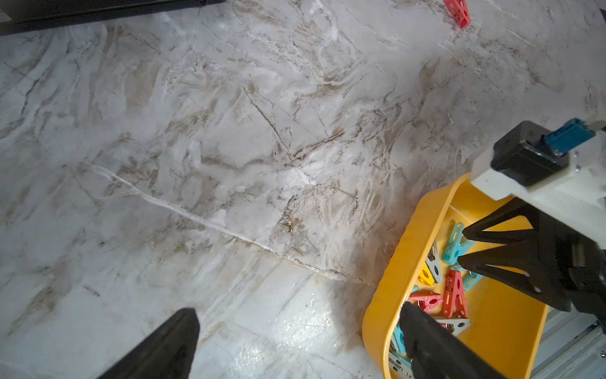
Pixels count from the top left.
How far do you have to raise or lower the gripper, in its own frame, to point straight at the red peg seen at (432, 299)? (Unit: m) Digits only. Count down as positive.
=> 0.14
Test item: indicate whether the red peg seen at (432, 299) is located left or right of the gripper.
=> right
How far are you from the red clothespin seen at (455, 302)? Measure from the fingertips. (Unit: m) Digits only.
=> 0.29
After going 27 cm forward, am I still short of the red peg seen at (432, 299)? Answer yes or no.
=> no
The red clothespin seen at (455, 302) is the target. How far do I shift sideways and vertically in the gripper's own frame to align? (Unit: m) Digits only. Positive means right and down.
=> (0.21, 0.16)
